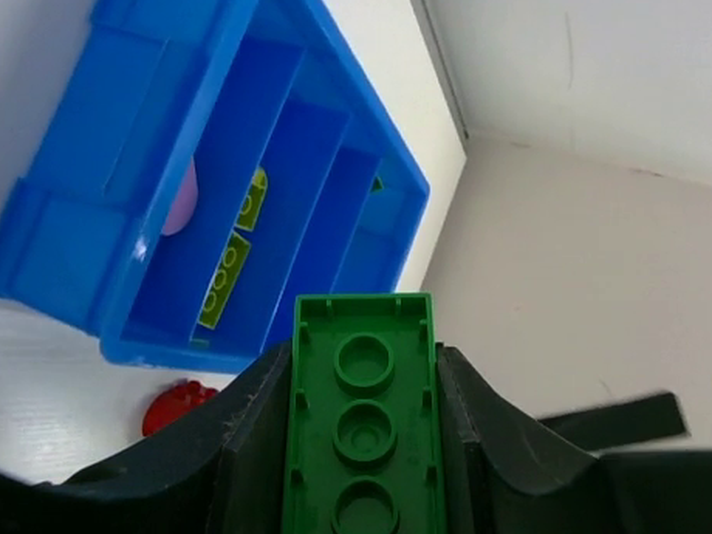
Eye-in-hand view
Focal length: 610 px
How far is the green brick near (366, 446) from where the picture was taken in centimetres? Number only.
12.1
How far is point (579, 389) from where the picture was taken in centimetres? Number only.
91.7
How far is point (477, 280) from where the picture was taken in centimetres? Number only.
99.9
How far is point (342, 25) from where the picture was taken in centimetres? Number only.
50.6
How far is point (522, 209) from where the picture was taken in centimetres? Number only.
100.1
